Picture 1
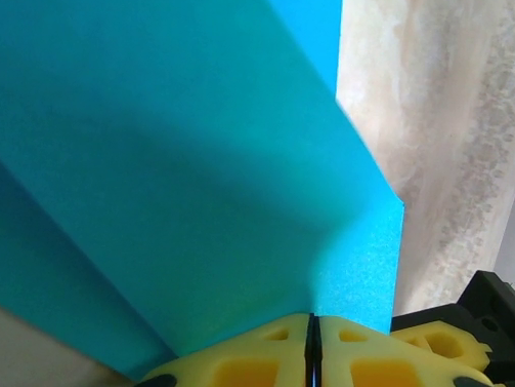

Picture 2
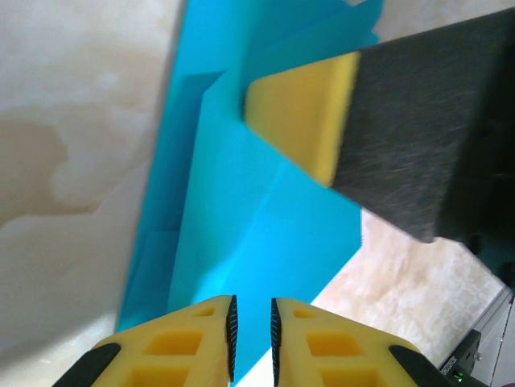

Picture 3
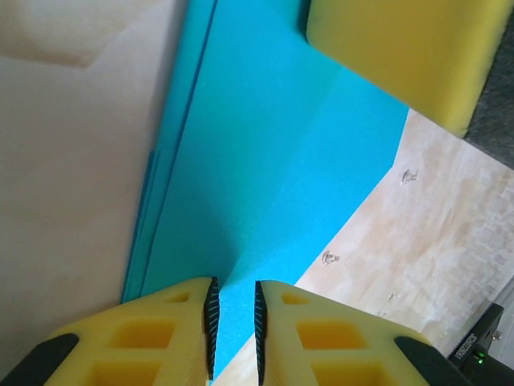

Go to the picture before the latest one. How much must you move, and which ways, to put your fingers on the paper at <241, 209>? Left: 0.5 centimetres, up: 1.4 centimetres, forward: 3.8 centimetres
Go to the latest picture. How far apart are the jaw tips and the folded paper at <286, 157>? Roughly 3.8 centimetres
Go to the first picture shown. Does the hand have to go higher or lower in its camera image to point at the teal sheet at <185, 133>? Up
